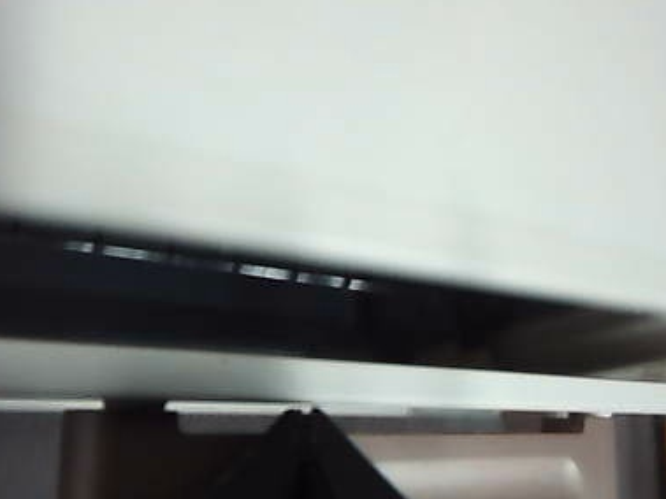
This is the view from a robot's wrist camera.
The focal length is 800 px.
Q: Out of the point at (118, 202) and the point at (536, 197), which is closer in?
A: The point at (118, 202).
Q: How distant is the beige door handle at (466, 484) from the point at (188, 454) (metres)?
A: Around 0.073 meters.
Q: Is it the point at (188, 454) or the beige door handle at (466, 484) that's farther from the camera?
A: The beige door handle at (466, 484).
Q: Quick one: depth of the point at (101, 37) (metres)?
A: Around 0.120 meters.
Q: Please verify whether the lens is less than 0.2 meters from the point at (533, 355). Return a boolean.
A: False
